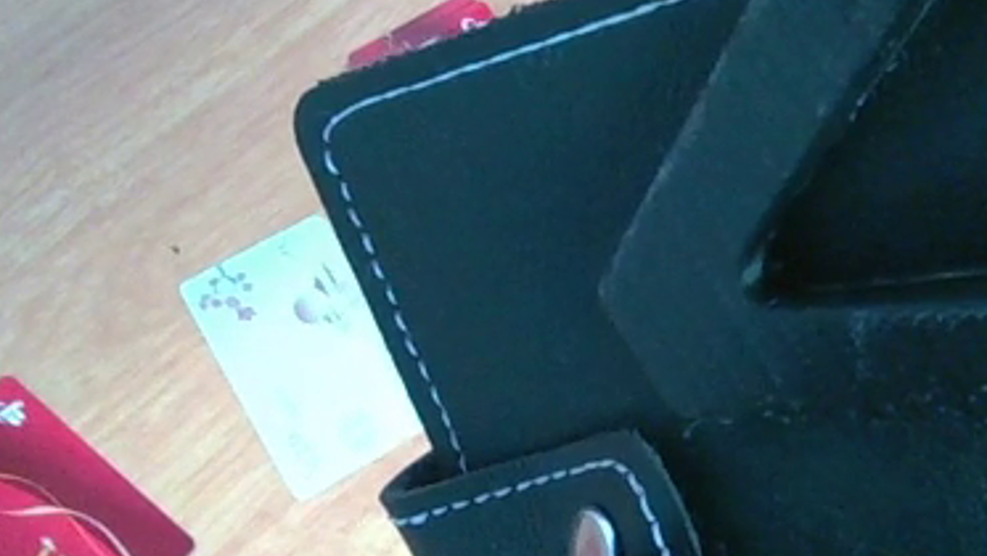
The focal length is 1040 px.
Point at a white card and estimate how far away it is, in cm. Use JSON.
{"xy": [300, 353], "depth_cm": 35.5}
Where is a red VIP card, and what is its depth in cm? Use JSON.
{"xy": [35, 525], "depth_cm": 32.8}
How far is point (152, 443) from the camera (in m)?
0.340
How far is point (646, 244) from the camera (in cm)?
8.2
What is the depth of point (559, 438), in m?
0.100
